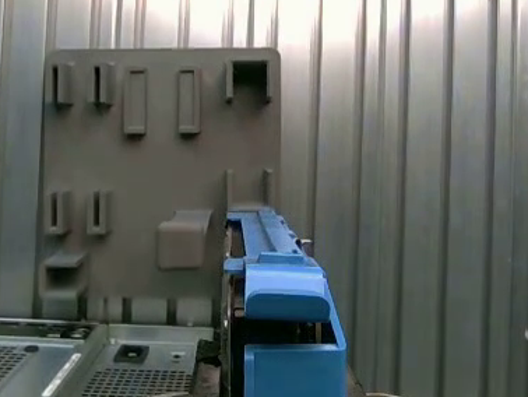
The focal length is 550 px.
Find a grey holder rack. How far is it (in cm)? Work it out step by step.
Pixel: (162, 136)
Endpoints: (157, 322), (163, 51)
Apparent span = sqrt((163 - 157)**2 + (322 - 51)**2) = 271 px
Real span ~ 23.8 cm
Depth = focal length * real span / apparent span = 550 * 23.8 / 271 = 48.3 cm
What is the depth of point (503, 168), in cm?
49.1
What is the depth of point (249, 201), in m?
0.474
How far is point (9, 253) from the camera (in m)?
0.488
